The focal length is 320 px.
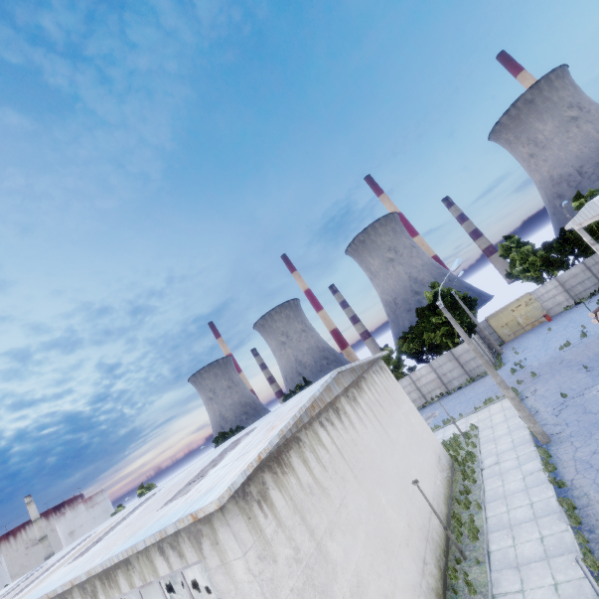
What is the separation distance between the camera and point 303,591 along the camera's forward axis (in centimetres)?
770

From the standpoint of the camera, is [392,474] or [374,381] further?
[374,381]

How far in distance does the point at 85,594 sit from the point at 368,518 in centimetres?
966

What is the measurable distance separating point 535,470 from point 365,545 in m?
10.2

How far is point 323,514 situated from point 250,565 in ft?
10.3

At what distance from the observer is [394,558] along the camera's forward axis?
1074 cm

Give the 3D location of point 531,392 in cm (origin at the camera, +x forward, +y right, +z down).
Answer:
(2250, 1675, 683)

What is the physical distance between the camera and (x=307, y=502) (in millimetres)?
9493

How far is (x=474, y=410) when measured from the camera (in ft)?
85.1

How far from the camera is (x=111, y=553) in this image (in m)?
9.44

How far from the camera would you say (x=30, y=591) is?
14603 mm

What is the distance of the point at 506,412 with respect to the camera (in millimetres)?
22102

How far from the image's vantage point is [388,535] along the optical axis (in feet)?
36.8

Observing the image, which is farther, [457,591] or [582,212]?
[582,212]

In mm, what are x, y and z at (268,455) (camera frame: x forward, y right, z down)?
(9511, -914, 4744)

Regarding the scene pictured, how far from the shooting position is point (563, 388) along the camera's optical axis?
20.2 metres

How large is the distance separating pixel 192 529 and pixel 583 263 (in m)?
45.9

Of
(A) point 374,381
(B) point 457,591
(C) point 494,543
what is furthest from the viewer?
(A) point 374,381

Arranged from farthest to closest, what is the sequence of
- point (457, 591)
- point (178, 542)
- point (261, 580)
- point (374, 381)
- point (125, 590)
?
point (374, 381)
point (457, 591)
point (125, 590)
point (178, 542)
point (261, 580)

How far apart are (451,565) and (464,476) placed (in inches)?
233

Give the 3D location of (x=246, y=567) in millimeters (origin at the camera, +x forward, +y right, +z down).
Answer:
(7164, -1190, 6147)

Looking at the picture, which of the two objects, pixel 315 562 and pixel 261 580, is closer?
pixel 261 580

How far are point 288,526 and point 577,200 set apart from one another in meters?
49.4
